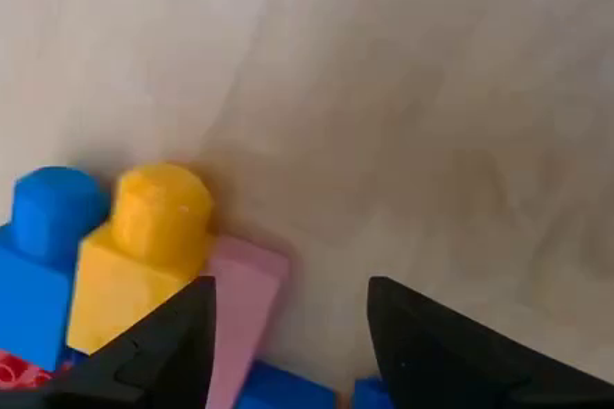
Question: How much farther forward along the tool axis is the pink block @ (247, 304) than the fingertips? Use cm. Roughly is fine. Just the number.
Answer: 2

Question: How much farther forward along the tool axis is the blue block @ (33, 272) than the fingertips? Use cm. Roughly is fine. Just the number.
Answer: 2

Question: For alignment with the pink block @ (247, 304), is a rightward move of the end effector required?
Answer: no

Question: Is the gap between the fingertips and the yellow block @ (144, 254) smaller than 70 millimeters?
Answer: yes

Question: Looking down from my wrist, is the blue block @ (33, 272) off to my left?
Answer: yes

